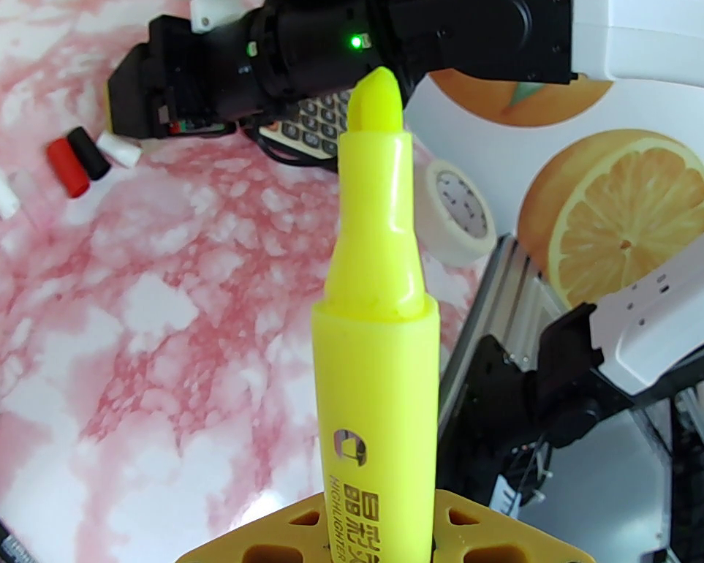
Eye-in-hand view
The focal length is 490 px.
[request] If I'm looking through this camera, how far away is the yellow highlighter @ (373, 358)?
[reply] Roughly 52 millimetres.
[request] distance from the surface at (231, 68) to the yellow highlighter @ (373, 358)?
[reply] Somewhere around 225 millimetres.
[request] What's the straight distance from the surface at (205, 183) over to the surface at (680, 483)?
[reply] About 3397 millimetres, straight-line.
